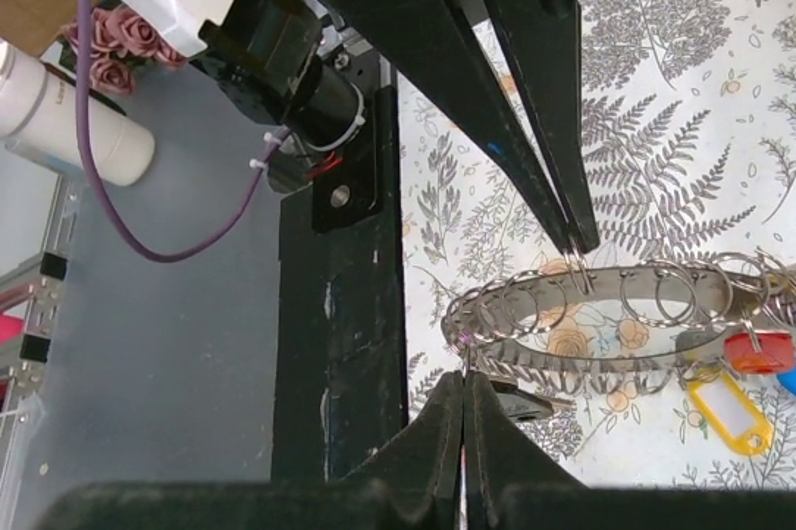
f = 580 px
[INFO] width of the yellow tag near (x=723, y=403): 2cm
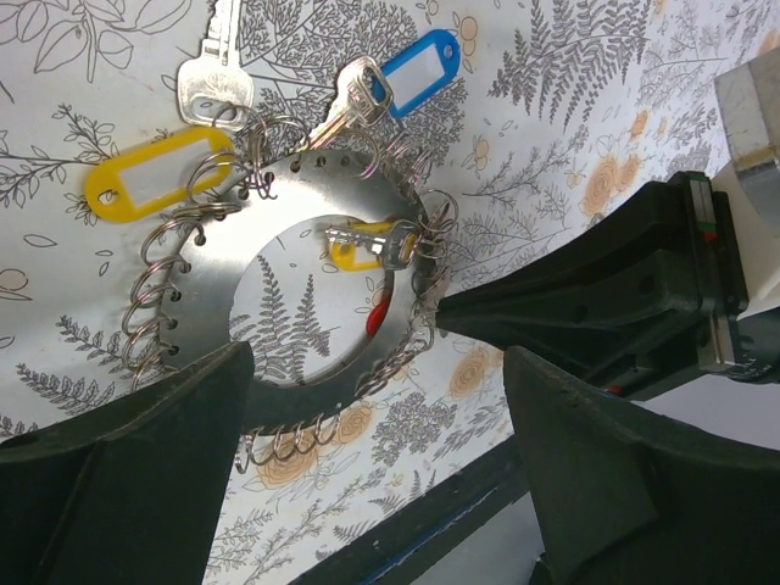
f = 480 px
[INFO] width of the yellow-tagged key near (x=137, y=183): 2cm
